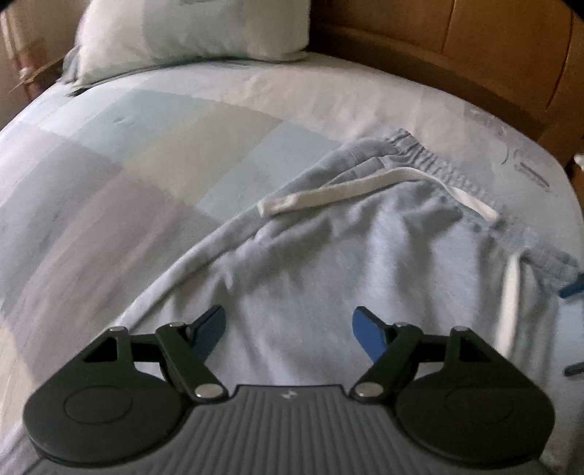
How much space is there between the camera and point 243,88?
35.8 centimetres

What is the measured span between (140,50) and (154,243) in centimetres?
56.9

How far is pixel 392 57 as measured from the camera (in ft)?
1.423

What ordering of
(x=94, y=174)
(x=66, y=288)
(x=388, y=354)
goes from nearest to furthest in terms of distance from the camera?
(x=388, y=354) < (x=66, y=288) < (x=94, y=174)

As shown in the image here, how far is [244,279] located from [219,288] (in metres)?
0.019

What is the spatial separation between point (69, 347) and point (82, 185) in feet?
0.663

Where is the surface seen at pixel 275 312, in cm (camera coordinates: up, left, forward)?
(-4.5, 1.0, 18.3)

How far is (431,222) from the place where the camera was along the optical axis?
0.224 m

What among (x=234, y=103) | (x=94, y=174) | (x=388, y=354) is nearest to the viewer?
(x=388, y=354)

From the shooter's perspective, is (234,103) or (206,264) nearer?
(206,264)

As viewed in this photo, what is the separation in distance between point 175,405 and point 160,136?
332 millimetres

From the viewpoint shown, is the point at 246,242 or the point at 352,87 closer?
the point at 246,242

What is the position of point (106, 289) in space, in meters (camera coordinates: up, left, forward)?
(-0.036, 0.154, 0.189)

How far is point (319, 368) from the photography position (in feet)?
0.534

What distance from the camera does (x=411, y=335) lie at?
0.086 metres

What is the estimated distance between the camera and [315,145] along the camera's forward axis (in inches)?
10.97

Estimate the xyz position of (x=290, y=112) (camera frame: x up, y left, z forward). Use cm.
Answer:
(16.9, -0.1, 31.6)

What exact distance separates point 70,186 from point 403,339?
38.3cm

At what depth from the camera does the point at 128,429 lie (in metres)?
0.042

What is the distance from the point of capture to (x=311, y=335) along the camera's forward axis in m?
0.175

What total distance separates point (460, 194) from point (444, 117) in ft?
0.599

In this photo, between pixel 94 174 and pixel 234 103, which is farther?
pixel 234 103

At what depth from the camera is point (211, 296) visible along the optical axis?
0.618 feet
